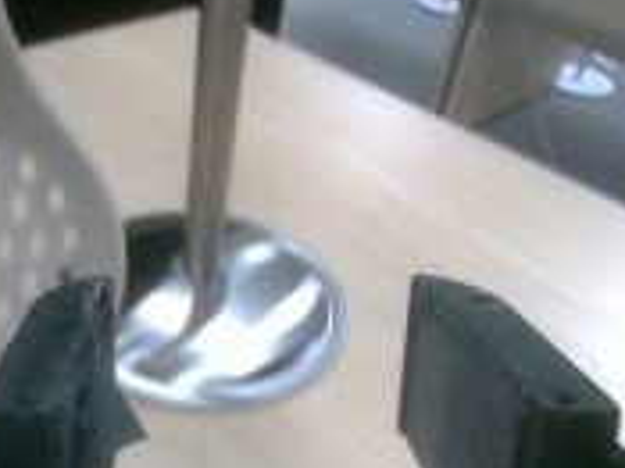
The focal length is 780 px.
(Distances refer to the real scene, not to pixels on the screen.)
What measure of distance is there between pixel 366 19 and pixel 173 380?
233.5cm

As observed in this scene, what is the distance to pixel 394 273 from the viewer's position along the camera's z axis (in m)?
0.430

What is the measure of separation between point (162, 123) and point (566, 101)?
1.943m

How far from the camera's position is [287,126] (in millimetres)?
543

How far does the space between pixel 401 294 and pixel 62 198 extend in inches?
8.97

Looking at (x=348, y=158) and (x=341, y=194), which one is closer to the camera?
(x=341, y=194)

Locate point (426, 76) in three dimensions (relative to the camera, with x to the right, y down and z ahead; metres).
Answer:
(0.304, -0.431, 2.255)

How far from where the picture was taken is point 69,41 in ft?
1.962

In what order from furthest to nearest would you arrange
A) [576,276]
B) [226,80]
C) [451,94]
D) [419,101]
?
[419,101] → [451,94] → [576,276] → [226,80]

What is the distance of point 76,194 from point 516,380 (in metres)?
0.176

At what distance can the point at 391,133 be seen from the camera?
0.557 metres

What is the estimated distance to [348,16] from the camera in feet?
8.375

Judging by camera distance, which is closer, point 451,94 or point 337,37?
point 451,94

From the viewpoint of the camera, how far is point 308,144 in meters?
0.527

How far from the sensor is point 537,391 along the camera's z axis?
0.074 metres

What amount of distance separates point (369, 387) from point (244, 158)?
197mm

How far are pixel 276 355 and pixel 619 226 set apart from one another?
0.258m

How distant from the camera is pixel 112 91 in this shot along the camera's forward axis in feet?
1.787

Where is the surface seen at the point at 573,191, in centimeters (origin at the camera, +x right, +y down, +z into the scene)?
(16.4, -2.6, 53.3)

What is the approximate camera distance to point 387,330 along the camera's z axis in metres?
0.391

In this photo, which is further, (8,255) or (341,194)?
(341,194)

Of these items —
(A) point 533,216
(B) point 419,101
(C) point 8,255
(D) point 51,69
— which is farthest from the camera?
(B) point 419,101

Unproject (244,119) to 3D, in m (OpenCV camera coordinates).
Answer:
(-0.048, -0.078, 0.540)
